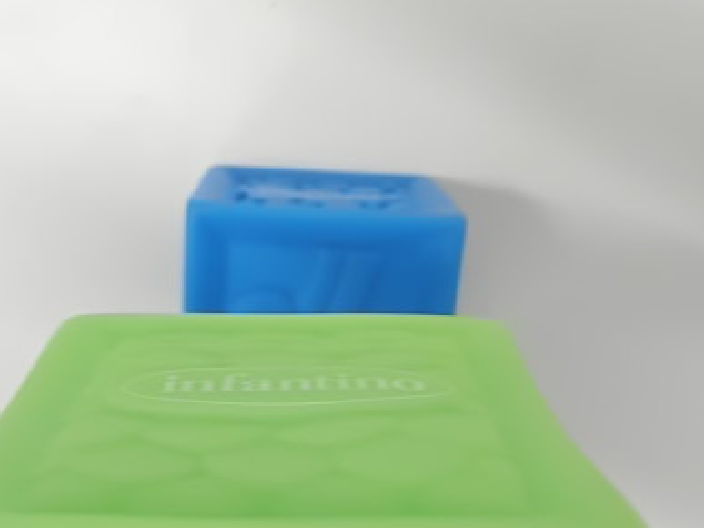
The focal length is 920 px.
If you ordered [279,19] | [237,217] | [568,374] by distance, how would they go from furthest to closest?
[568,374] → [279,19] → [237,217]

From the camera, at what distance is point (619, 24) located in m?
0.219

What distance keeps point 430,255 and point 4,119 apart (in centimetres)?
10.9

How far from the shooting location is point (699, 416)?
24.1 centimetres

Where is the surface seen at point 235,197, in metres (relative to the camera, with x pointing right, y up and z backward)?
(-0.023, 0.013, -0.183)

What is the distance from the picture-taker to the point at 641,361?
0.778ft

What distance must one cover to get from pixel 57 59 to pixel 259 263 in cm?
7.8

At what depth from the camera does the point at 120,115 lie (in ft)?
0.712

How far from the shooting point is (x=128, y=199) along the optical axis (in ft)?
0.727

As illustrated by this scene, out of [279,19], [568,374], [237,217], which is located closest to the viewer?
[237,217]

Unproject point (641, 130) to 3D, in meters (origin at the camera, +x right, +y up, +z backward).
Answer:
(0.068, 0.031, -0.224)

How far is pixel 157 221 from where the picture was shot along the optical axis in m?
0.223

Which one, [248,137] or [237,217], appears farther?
[248,137]

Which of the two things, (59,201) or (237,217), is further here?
(59,201)

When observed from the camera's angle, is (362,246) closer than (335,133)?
Yes

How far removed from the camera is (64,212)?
0.221m

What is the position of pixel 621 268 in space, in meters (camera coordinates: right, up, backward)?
(0.066, -0.001, -0.232)

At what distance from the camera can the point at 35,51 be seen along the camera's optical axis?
21.3 centimetres

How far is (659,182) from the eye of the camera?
0.746 ft

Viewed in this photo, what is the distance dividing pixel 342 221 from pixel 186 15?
7.2cm

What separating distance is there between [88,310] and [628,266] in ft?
0.440

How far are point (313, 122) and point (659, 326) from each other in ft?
0.328

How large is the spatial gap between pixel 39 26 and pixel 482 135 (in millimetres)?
106
